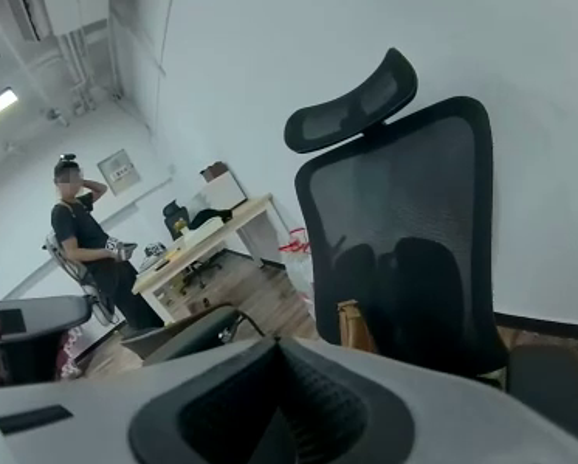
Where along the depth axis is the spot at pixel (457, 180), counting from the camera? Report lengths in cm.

It's about 42 centimeters away.

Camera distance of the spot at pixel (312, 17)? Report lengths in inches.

Estimated at 23 inches.

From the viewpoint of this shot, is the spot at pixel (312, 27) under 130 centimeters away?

Yep

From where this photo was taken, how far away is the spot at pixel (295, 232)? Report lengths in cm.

It's 135 centimeters away.

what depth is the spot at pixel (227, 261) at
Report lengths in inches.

Looks like 130 inches.

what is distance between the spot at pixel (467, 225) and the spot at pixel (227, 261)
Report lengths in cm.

Approximately 318 centimeters.

